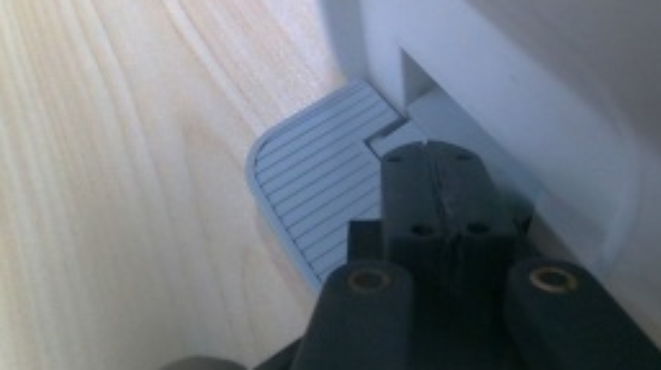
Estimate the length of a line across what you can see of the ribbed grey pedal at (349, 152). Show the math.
True span ~ 4.0 cm
Edges: (273, 229), (393, 109)
Span in the image = sqrt((393 - 273)**2 + (229 - 109)**2) = 170 px
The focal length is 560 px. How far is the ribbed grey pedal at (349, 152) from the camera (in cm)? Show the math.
Depth = focal length * true span / span in the image = 560 * 4.0 / 170 = 13.2 cm
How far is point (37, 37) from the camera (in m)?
0.17
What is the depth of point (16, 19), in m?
0.18
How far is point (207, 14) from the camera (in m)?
0.17
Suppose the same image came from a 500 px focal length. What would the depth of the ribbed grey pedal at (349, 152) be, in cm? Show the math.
Depth = focal length * true span / span in the image = 500 * 4.0 / 170 = 11.8 cm
